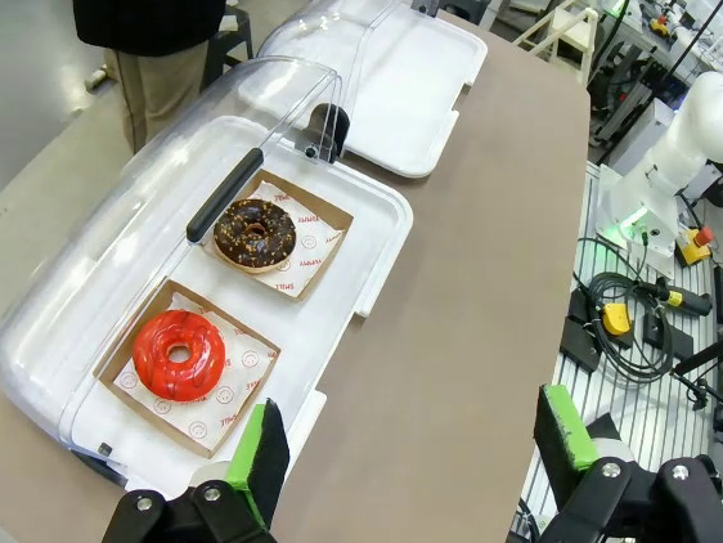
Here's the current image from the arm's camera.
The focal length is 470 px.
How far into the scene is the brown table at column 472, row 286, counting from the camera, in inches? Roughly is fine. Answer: 23
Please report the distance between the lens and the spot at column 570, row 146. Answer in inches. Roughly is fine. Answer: 31
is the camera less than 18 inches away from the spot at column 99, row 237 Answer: yep
